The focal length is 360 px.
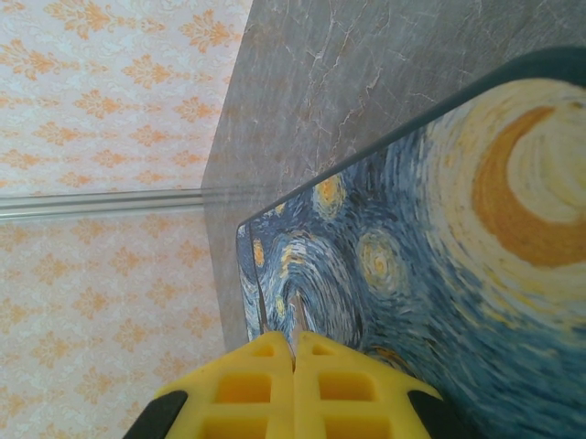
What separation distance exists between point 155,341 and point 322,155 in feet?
1.873

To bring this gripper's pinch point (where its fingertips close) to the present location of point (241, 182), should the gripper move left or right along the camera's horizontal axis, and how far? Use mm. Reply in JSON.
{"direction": "left", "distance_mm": 70}

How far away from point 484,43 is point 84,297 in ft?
2.379

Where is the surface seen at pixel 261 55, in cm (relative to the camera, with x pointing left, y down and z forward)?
(3.4, -15.7, 34.8)

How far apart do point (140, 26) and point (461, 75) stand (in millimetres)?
361

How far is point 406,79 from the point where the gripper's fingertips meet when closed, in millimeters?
137

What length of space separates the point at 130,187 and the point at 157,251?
0.138 m

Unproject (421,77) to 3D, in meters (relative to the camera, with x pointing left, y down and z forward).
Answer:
(-0.057, -0.063, 0.161)

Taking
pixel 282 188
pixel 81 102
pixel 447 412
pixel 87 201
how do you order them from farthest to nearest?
pixel 87 201 → pixel 81 102 → pixel 282 188 → pixel 447 412

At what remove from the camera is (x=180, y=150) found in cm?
61.6

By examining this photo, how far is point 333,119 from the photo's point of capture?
234 millimetres

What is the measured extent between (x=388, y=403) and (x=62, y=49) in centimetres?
47.3

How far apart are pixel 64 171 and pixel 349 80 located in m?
0.578

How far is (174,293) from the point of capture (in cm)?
70.7

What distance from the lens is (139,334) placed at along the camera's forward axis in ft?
2.163

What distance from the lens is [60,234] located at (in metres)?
0.674

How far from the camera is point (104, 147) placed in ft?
1.861

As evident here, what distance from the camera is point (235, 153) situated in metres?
0.464

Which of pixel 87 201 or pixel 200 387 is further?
pixel 87 201

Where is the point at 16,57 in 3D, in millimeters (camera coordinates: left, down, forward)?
(301, -172, 383)

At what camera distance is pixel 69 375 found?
1.971 feet

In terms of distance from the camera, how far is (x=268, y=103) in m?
0.340

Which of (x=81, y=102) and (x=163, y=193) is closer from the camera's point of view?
(x=81, y=102)

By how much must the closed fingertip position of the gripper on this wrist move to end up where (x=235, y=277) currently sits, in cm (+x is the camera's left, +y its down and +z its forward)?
(8.8, 5.3, 42.1)

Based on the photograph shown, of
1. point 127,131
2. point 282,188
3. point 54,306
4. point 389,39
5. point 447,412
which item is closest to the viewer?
point 447,412

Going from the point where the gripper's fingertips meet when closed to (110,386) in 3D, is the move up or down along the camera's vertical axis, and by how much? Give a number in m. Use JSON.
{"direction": "down", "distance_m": 0.260}

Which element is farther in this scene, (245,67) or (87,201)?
(87,201)
